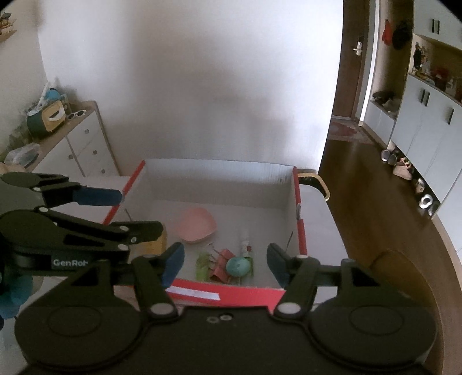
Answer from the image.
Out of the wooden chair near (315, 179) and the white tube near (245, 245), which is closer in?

the white tube

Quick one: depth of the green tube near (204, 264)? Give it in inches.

13.0in

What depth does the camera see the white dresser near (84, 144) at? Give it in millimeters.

903mm

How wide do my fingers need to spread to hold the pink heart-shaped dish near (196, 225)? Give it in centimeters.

6.9cm

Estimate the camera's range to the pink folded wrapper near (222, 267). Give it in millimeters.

316mm

